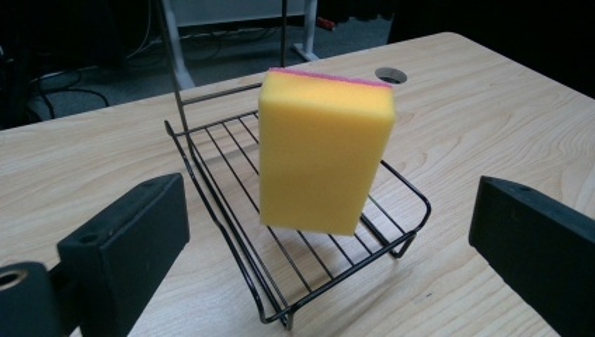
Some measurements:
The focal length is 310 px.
Is the width of the yellow sponge above 100 millimetres? Return JSON.
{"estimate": false}
Estimate the distance from the camera to the yellow sponge. I need it in mm. Return JSON.
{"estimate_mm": 150}
